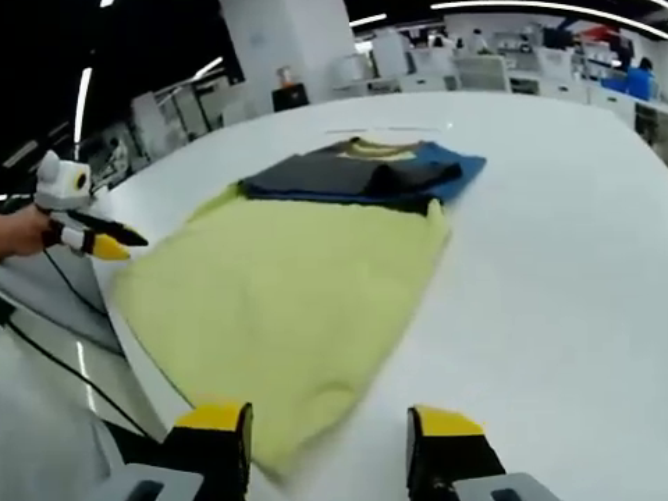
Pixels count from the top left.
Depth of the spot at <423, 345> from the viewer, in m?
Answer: 0.142 m
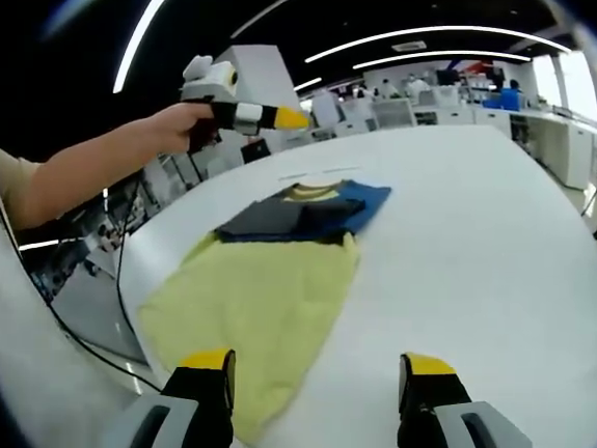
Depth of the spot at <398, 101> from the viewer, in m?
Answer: 1.770 m
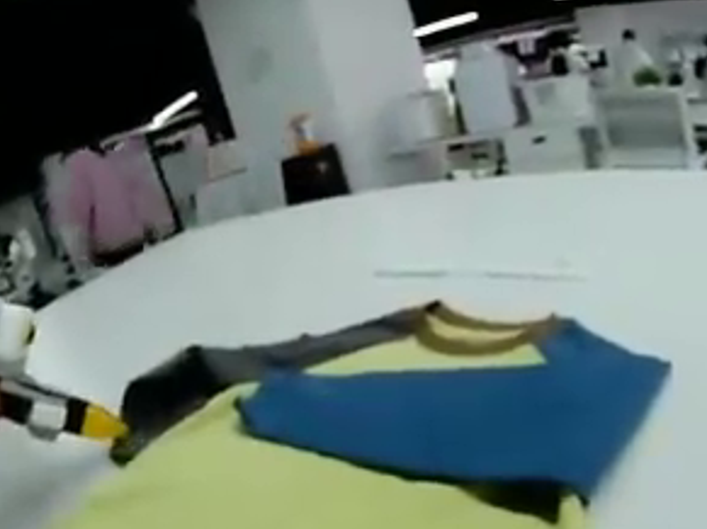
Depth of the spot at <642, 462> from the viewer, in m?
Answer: 0.223 m
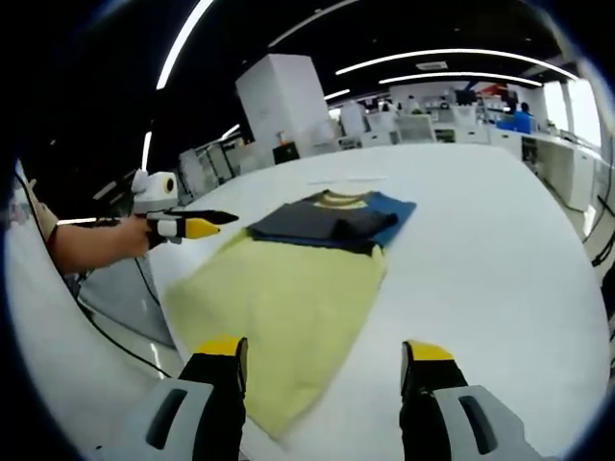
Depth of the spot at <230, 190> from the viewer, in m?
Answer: 1.204 m
